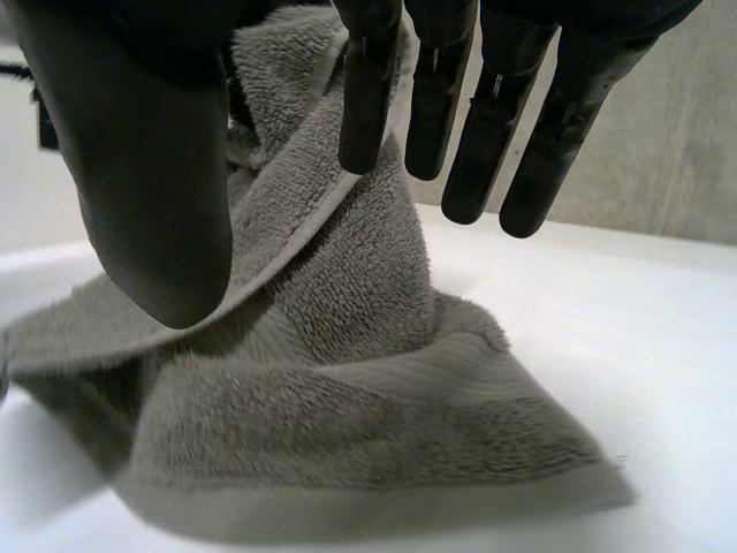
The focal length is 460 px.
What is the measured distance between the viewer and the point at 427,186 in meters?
0.815

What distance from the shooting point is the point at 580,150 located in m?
0.641

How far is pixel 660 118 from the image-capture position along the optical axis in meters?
0.572

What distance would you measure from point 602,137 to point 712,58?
0.455 ft

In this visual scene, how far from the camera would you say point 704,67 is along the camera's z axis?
53.3 cm

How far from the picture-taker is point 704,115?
544 mm

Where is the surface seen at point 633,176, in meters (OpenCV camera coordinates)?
(0.363, -0.129, 0.606)

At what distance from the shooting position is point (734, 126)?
52.8 centimetres

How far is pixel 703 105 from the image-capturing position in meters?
0.542

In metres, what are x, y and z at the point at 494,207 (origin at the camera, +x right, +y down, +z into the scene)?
(0.213, -0.106, 0.742)

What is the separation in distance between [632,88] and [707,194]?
0.538 ft

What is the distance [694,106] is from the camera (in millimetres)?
547

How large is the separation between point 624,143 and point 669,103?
0.216 ft

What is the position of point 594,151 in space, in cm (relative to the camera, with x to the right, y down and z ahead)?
(32.2, -16.9, 63.0)

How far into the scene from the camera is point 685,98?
1.808 feet

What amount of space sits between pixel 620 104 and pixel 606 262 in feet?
0.852
